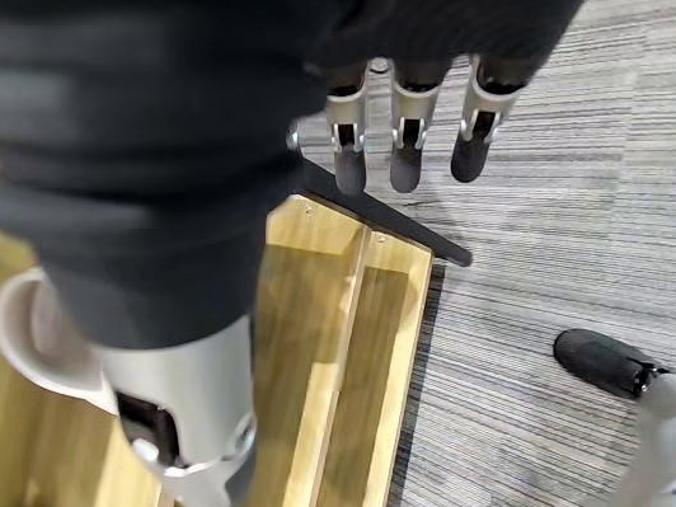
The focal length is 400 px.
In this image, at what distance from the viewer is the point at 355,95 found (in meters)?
0.128

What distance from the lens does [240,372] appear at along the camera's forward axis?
0.068 meters

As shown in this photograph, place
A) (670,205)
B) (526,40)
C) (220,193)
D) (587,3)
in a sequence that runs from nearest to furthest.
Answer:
(220,193) < (526,40) < (670,205) < (587,3)

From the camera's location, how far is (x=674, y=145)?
1.761 feet

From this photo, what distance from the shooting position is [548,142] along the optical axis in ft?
2.029

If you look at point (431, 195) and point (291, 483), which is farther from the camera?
point (431, 195)

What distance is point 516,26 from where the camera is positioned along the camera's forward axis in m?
0.069

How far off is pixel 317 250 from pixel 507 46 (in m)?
0.394

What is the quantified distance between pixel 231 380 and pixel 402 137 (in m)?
0.125

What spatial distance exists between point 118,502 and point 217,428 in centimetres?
30.7

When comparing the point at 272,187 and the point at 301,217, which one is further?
the point at 301,217

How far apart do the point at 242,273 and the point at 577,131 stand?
676 millimetres

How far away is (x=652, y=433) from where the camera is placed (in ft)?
0.988

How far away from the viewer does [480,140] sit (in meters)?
0.151

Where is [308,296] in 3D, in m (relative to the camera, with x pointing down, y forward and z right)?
(0.051, 0.462, -0.034)

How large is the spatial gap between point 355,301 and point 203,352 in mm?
382

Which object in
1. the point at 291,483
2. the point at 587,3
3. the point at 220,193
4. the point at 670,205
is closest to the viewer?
the point at 220,193

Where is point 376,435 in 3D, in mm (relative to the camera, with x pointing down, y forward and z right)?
(269, 581, 58)

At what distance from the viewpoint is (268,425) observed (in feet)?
1.519

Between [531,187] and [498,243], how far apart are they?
9.6cm

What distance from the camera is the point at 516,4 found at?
0.064 meters

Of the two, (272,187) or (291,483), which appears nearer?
(272,187)

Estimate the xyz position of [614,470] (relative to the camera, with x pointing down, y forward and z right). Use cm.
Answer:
(27.8, 50.7, 35.3)
